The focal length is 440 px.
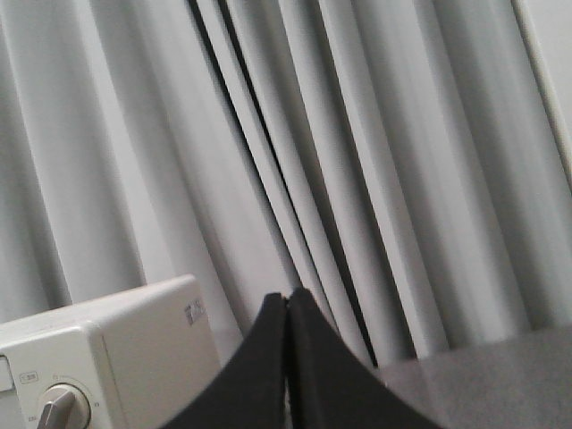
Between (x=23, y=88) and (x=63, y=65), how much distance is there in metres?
0.076

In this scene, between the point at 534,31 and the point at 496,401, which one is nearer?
the point at 496,401

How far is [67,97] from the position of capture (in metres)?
0.732

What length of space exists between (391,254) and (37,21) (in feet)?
2.242

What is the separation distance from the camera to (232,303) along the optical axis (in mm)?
702

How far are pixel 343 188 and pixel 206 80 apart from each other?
283 mm

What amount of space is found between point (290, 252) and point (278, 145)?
16.9 cm

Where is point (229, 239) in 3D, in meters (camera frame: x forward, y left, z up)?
(0.704, 0.097, -0.055)

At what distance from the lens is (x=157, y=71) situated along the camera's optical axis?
2.399 ft

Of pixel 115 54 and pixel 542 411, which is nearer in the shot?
pixel 542 411

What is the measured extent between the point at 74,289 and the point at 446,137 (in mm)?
615

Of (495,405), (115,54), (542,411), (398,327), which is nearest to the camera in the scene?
(542,411)

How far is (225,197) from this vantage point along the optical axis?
0.707m

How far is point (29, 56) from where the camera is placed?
27.85 inches

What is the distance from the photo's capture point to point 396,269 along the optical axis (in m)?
0.643

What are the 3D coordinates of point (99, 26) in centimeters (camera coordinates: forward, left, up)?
(68.9, 29.6, 27.9)

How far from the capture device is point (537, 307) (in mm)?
655

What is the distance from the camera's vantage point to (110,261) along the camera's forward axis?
70.9 cm

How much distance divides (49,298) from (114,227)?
158 millimetres

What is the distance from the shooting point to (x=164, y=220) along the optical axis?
0.674 metres

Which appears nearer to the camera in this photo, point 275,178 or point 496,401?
point 496,401

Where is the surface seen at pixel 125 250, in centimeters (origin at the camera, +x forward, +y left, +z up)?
(71.4, 26.7, -7.4)

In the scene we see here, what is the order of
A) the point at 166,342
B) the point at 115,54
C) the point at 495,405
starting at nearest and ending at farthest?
the point at 166,342 < the point at 495,405 < the point at 115,54
